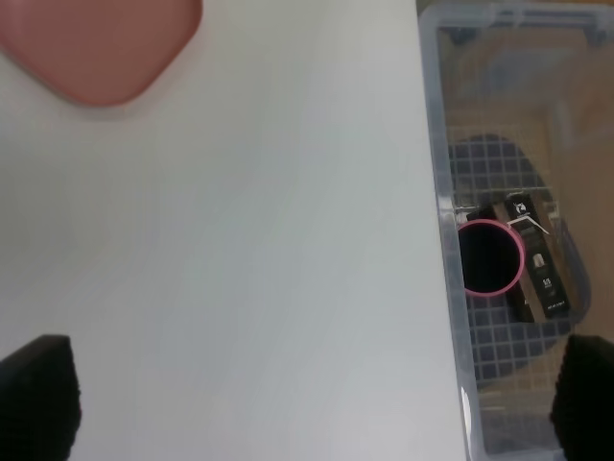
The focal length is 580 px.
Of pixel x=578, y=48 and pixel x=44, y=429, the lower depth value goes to pixel x=44, y=429.
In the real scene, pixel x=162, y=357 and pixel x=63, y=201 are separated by 133 millimetres, point to point.
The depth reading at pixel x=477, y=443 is 457 millimetres.
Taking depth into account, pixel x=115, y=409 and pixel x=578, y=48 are 556 millimetres apart.
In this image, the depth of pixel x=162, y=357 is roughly 420 millimetres.
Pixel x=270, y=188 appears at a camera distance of 458 millimetres.
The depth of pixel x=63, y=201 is 424 millimetres.
